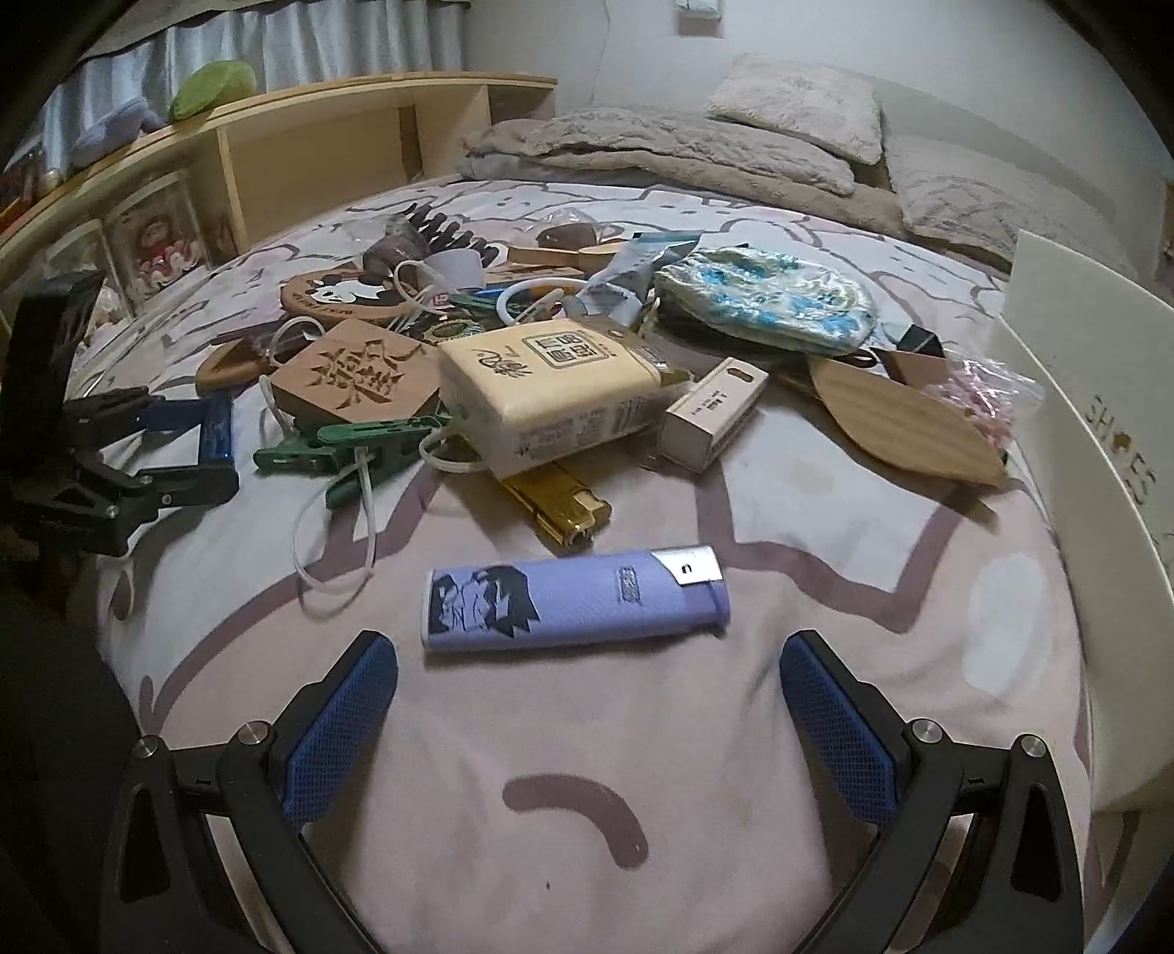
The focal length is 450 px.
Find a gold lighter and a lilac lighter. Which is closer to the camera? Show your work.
Gold lighter: at (562, 507), depth ≈ 13.6 cm
Lilac lighter: at (577, 602), depth ≈ 10.9 cm
Comparison: 10.9 < 13.6
Answer: lilac lighter
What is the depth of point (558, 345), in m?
0.147
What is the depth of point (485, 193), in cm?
67.2
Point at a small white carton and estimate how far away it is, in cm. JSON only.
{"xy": [712, 415], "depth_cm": 14.9}
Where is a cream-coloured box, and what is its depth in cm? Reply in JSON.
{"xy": [547, 390], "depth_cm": 13.0}
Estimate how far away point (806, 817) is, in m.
0.074
